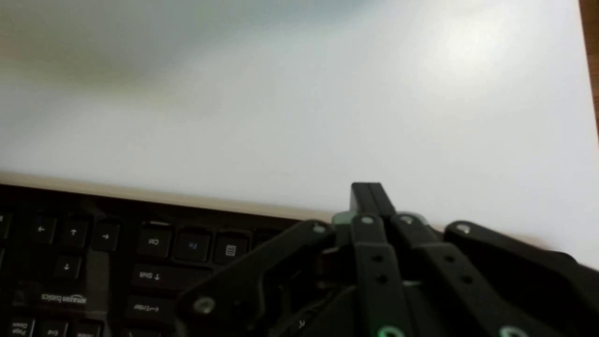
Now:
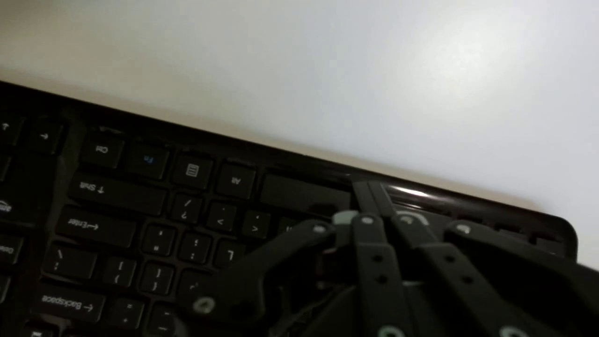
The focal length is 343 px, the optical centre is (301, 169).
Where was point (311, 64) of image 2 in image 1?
[321, 138]
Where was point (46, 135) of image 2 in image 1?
[107, 236]
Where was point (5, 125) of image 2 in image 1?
[74, 231]
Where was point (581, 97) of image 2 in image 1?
[571, 137]
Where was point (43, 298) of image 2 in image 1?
out of view
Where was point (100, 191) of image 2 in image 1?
[156, 278]
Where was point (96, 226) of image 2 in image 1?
[157, 309]
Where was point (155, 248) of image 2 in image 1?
hidden
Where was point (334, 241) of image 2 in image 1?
on the gripper
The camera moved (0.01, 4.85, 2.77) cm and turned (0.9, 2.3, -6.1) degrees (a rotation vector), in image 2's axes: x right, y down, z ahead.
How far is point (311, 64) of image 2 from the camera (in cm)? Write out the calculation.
Match in image 1: (321, 138)
Lens distortion: small
With the camera's turn undone = (321, 138) rotated by (-0.9, -2.3, 6.1) degrees = (310, 145)
Disparity in y = 145 − 64 = 81 px
Pixels from centre = 145 − 169 = -24 px
Depth = (focal length × move down − pixels from centre × move ahead) / disparity = (343 × 4.85 − (-24) × 2.77) / 81 = (1663.55 − (-66.48)) / 81 = 1730.03 / 81 = 21.4 cm
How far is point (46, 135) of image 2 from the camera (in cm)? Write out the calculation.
Match in image 1: (107, 236)
Lens distortion: small
With the camera's turn undone = (107, 236) rotated by (-0.9, -2.3, 6.1) degrees = (81, 221)
Disparity in y = 221 − 135 = 86 px
Pixels from centre = 221 − 169 = 52 px
Depth = (focal length × move down − pixels from centre × move ahead) / disparity = (343 × 4.85 − 52 × 2.77) / 86 = (1663.55 − 144.04) / 86 = 1519.51 / 86 = 17.7 cm
